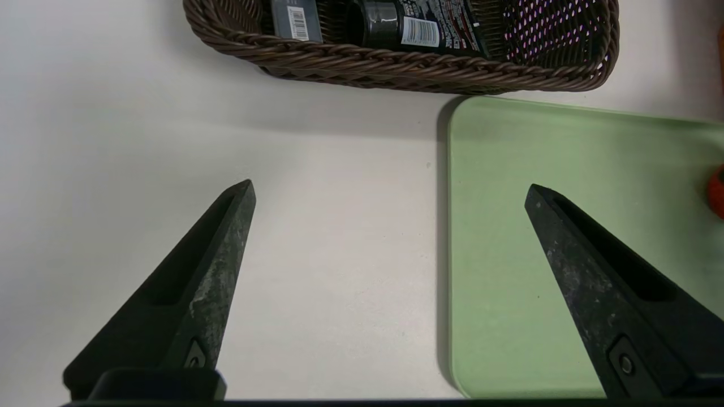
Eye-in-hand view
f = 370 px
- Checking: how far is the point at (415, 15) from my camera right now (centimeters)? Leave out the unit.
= 29.3
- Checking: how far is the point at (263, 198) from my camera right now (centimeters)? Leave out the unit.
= 30.5
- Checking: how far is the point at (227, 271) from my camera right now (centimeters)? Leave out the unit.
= 9.4
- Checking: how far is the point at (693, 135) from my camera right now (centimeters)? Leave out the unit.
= 38.4
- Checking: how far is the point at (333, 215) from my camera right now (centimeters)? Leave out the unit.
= 31.2
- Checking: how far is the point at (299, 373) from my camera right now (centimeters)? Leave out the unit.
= 28.5
